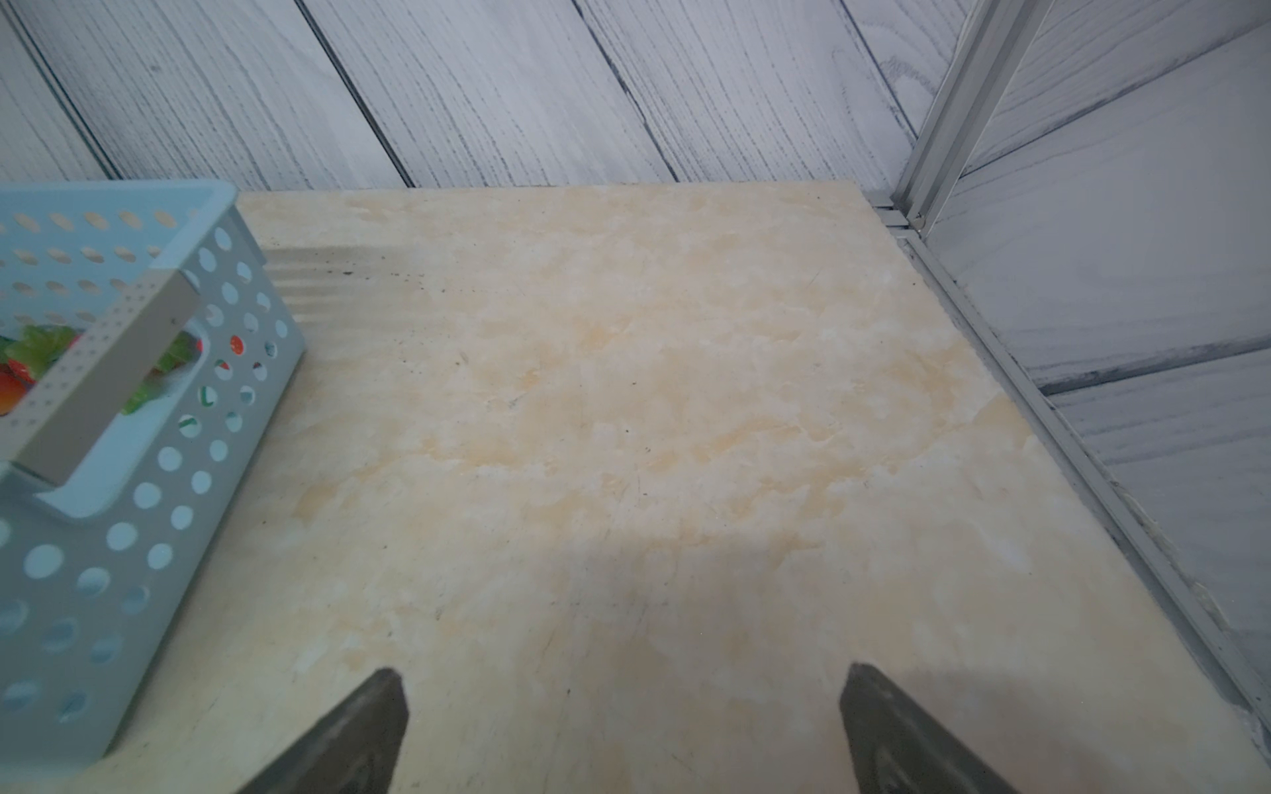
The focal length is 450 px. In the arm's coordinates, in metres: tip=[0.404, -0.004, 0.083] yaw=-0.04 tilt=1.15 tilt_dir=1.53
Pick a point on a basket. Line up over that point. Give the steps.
Basket: pixel (130, 260)
Spot straight below the gripper: (627, 714)
Gap right in the image ≈ -0.222 m
Gap up in the image ≈ 0.148 m
Image right, in the arm's axes = (cos(yaw), sin(yaw)) = (cos(-0.04), sin(-0.04)) = (0.999, -0.040)
Image up, in the arm's axes = (-sin(yaw), cos(yaw)) = (0.040, 0.999)
Move = gap right × image right + gap up × image up = -0.222 × (0.999, -0.040) + 0.148 × (0.040, 0.999) = (-0.216, 0.157) m
New position = tip + move = (0.404, -0.004) + (-0.216, 0.157) = (0.188, 0.153) m
Distance to move = √((-0.216)² + 0.157²) = 0.267 m
Lined up already (within 0.02 m)? 0.267 ≥ 0.02, so no
